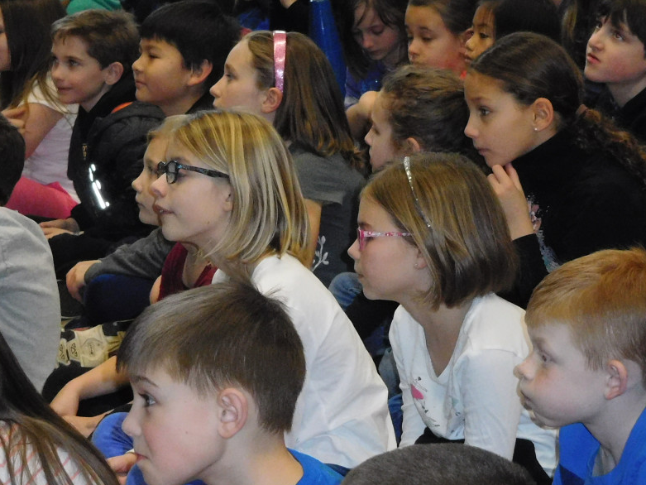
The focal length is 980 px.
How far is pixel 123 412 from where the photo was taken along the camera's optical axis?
236cm

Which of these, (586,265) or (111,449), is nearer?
(586,265)

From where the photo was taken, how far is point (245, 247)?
222 centimetres

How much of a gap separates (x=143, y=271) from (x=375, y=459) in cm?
197

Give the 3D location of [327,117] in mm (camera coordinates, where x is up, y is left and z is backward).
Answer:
(386, -15, -3025)

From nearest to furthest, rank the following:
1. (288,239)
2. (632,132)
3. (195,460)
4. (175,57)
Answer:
(195,460) < (288,239) < (632,132) < (175,57)

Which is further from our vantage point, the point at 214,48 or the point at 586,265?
the point at 214,48

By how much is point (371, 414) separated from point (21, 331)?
1081 mm

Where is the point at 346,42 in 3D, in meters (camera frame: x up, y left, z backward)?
(0.82, -0.09, -4.04)

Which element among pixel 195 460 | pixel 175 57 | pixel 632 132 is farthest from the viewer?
pixel 175 57

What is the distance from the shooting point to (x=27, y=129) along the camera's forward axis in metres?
3.91

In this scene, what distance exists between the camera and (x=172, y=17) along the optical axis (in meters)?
3.54

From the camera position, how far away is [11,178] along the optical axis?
2886mm

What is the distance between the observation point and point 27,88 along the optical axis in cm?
398

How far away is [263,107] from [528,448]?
1474mm

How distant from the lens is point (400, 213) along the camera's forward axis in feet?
6.55

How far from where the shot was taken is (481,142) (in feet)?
8.17

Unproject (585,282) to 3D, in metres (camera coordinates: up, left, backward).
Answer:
(-0.06, -0.42, -1.58)

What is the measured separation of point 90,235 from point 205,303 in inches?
78.0

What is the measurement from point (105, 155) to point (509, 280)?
189 centimetres

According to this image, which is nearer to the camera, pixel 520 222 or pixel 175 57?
pixel 520 222

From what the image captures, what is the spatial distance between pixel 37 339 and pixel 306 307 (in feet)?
3.18

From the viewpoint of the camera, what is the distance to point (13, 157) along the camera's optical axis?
2.89 m
